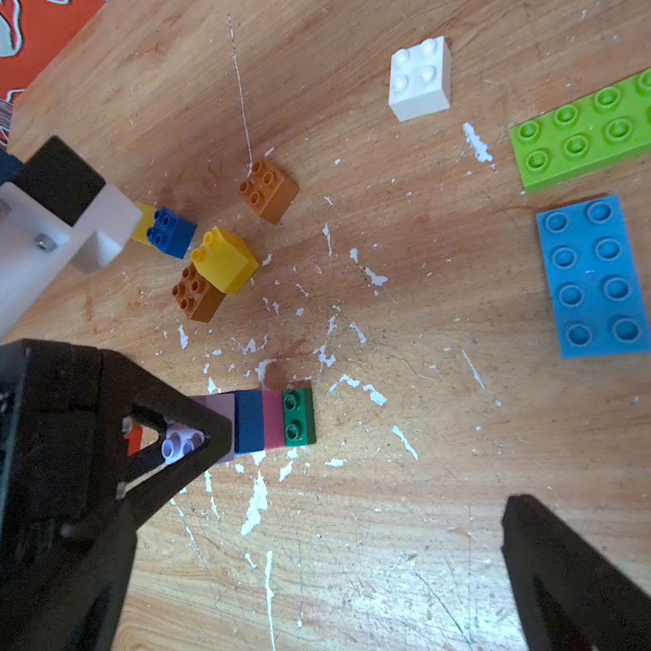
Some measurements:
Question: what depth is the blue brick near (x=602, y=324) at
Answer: Estimated at 166 mm.

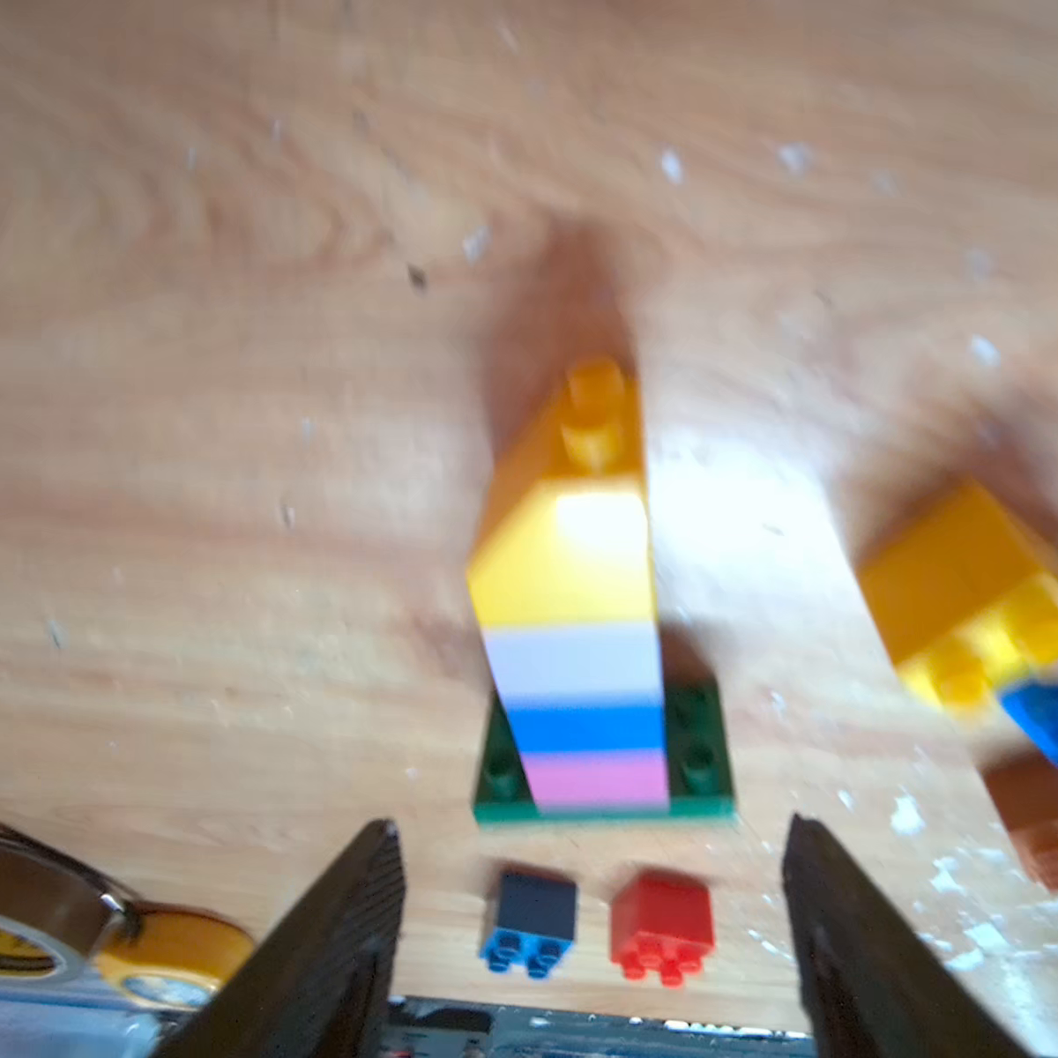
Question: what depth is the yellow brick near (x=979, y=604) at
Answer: Estimated at 109 mm.

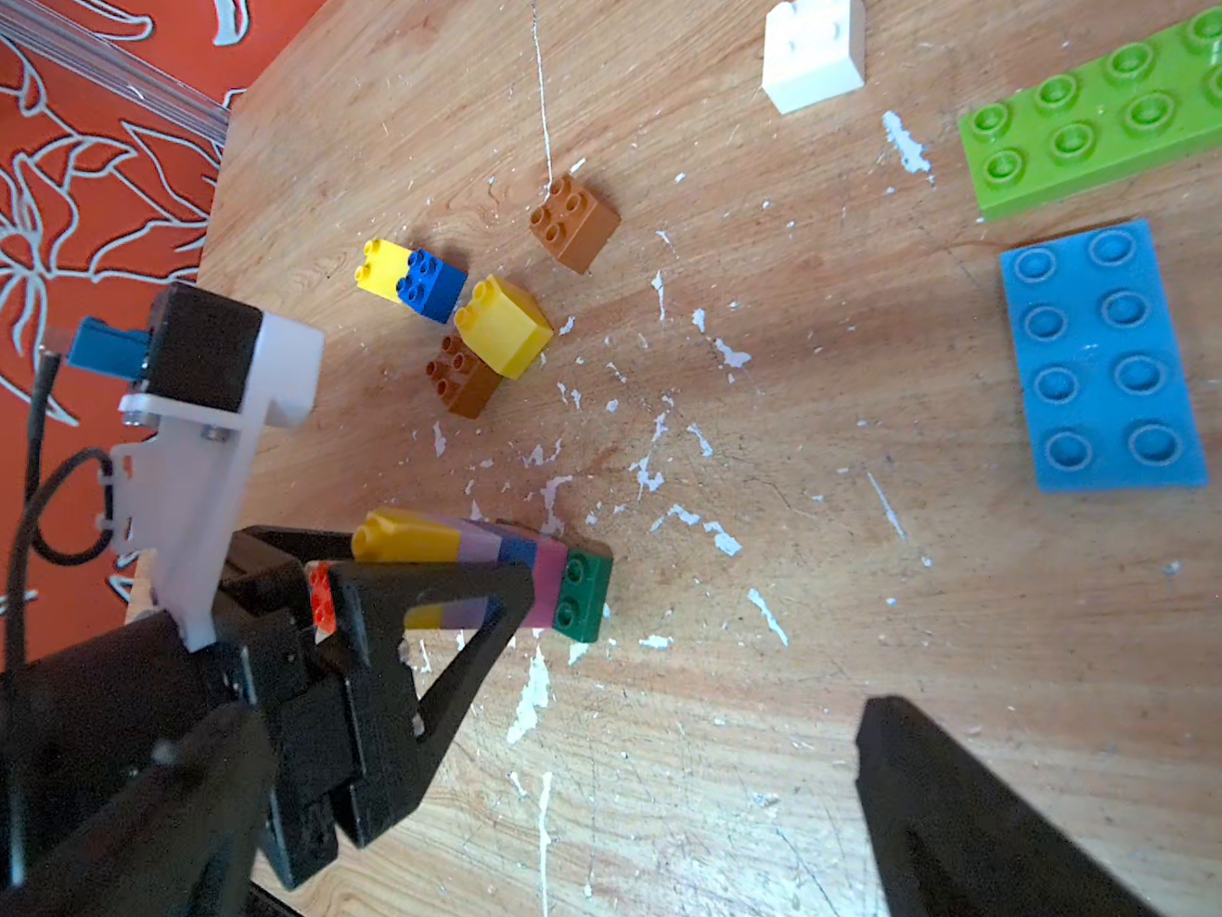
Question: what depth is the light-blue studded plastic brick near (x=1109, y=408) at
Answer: Estimated at 157 mm.

